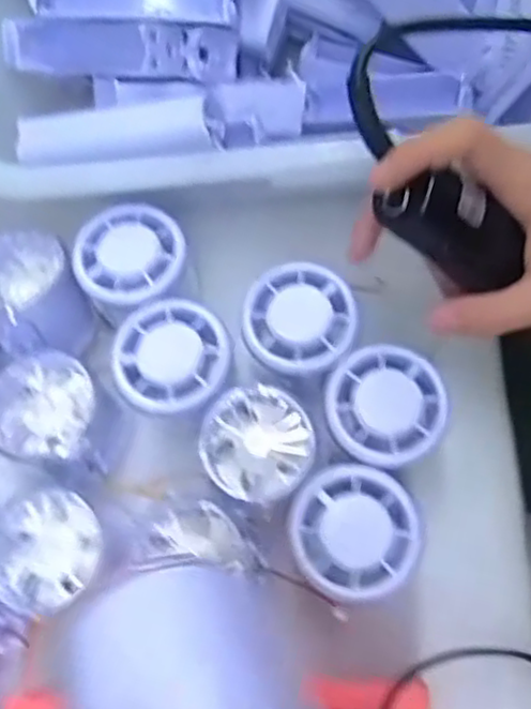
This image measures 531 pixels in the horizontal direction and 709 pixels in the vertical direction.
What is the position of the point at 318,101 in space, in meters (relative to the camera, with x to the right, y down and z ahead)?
(0.032, -0.152, 0.433)

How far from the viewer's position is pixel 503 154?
0.996ft

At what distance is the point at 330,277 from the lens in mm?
363

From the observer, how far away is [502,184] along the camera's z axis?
31.0 cm

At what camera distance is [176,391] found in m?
0.355

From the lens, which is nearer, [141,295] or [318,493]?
[318,493]

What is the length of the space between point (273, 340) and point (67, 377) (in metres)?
0.104

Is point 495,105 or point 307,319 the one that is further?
point 495,105

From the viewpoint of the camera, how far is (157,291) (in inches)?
14.58

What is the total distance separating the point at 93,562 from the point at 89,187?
0.179 m

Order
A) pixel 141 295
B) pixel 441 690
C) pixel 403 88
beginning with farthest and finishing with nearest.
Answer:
pixel 403 88 > pixel 141 295 > pixel 441 690

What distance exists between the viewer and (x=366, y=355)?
1.153ft

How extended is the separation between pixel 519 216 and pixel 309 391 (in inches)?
4.89

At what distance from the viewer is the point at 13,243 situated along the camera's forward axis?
39.2 centimetres

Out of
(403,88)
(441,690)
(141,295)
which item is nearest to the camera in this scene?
(441,690)

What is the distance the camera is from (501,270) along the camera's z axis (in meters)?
0.328

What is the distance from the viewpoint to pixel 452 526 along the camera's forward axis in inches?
15.13

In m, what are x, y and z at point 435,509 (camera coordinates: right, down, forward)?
(0.089, 0.080, 0.386)

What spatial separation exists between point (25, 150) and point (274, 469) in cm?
20.3

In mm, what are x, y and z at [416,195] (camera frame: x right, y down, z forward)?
(63, -66, 301)

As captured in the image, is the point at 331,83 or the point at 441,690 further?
the point at 331,83

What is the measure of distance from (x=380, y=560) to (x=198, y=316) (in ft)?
0.466

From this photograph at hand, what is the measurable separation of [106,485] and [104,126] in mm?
182
